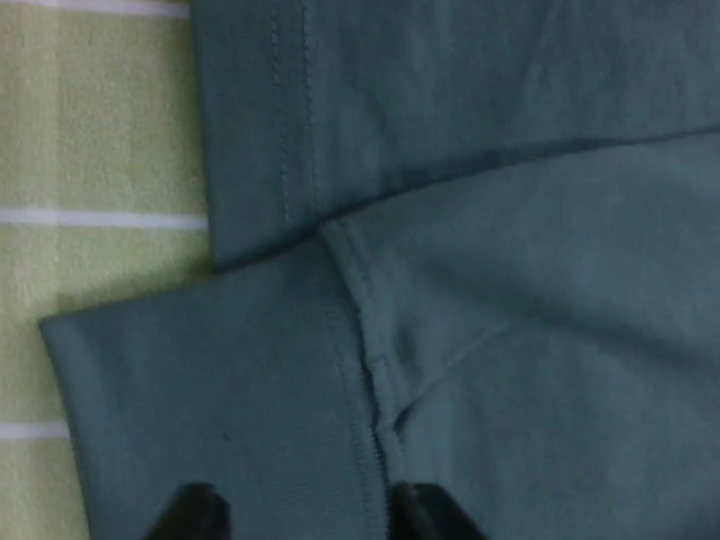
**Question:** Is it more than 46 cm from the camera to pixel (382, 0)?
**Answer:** no

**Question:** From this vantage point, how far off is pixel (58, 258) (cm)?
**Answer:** 18.2

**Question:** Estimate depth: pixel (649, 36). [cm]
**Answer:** 20.5

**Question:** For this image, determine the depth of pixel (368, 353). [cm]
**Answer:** 19.2

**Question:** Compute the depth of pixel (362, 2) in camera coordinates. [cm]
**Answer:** 19.3

